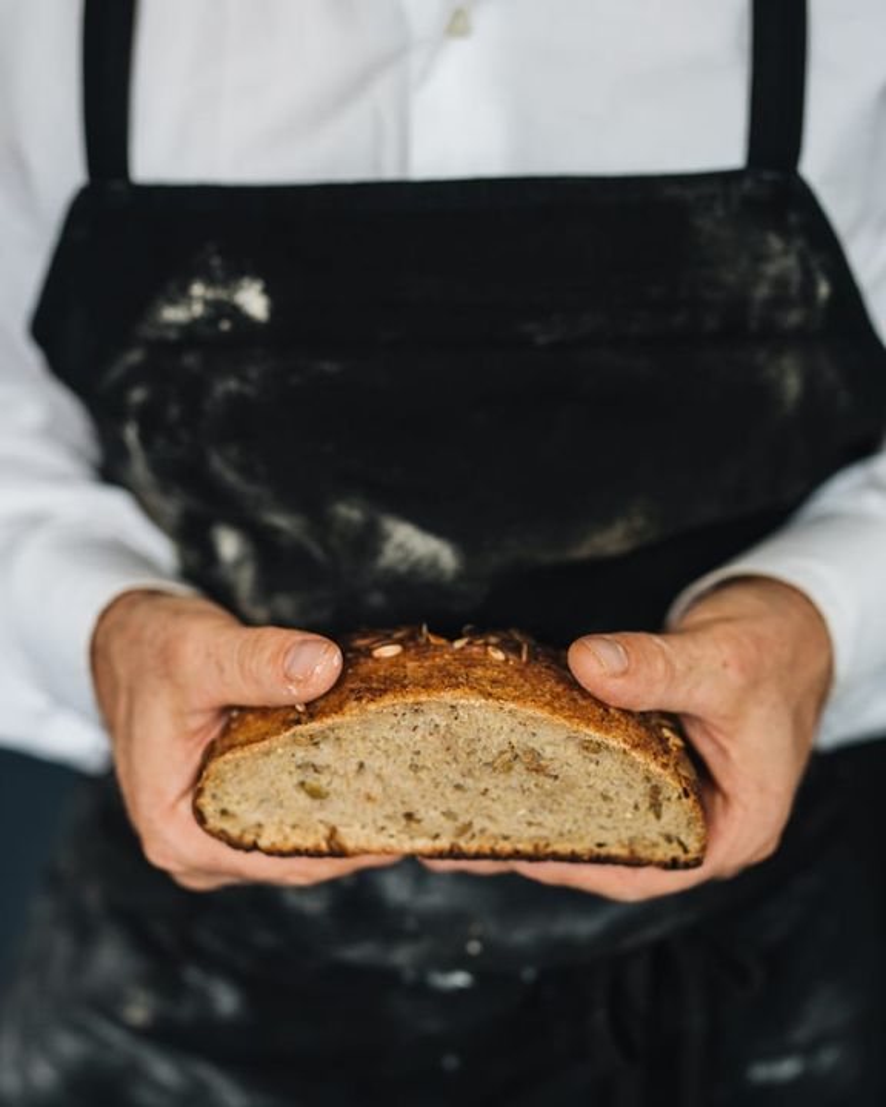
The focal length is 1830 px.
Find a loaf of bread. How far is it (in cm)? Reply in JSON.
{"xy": [452, 761], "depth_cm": 63.8}
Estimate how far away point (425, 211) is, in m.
0.67
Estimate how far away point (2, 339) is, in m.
0.74
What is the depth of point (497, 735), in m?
0.63
